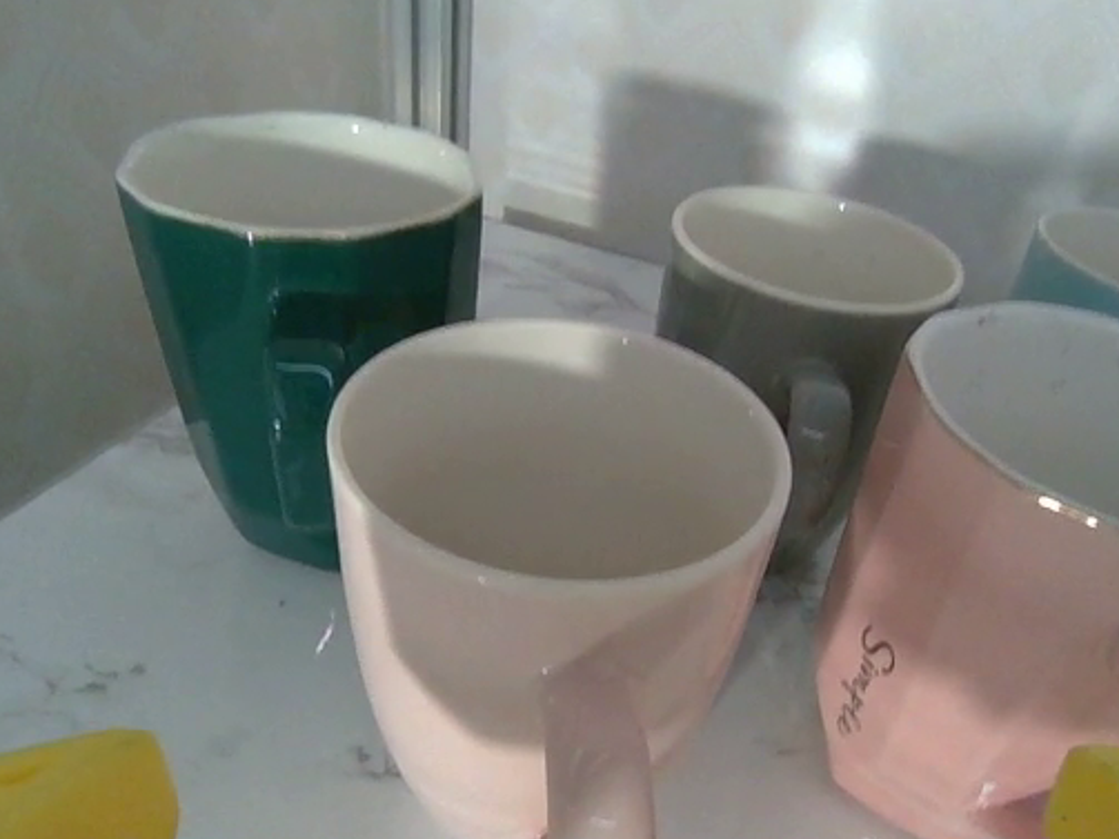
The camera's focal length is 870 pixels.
Q: The green mug at pixel (294,297) is where the pale pink mug at pixel (537,584) has to end up. Which way does it move, left or right?
A: left
Q: The green mug at pixel (294,297) doesn't move. Which direction in the frame, up or down, does the pale pink mug at pixel (537,584) have to travel to reach it?
A: up
Q: Would the pale pink mug at pixel (537,584) turn out too wide for fingers spreading to 0.1 m?
A: no
Q: Tell me whether the green mug at pixel (294,297) has to head closer to the camera or farther from the camera to reach the pale pink mug at pixel (537,584).
A: closer
